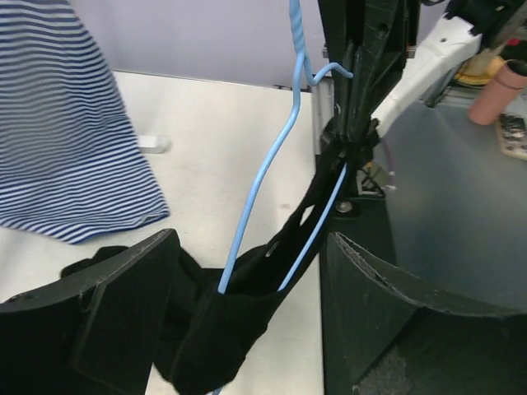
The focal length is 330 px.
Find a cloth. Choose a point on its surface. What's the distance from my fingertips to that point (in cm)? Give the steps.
Where the fingertips would meet: pixel (250, 238), depth: about 14.9 cm
Cloth: pixel (77, 181), depth: about 57.0 cm
Ahead = object depth - fingertip depth = 57.0 - 14.9 = 42.1 cm
Right of the fingertips: about -32.1 cm
Down from the fingertips: about -5.2 cm
Straight-line distance = sqrt(ahead^2 + right^2 + down^2) = sqrt(42.1^2 + (-32.1)^2 + (-5.2)^2) = 53.2 cm
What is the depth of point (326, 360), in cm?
45.2
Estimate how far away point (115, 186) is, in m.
0.573
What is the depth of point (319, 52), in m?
0.754
